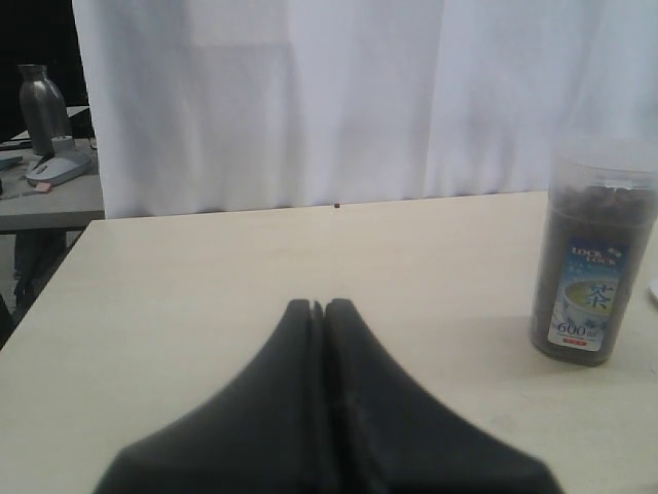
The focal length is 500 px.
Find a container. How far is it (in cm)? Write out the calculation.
Location: (591, 258)
Opposite edges: (580, 365), (611, 140)
Size in the image = √((611 − 580)² + (365 − 140)²) = 227 px
True size ≈ 17.6 cm
Distance from the camera = focal length × true size / size in the image = 500 × 17.6 / 227 = 38.8 cm
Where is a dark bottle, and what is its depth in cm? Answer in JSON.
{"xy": [44, 103], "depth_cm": 93.6}
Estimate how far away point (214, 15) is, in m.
0.569
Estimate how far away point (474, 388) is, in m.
0.389
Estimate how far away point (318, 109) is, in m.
0.630
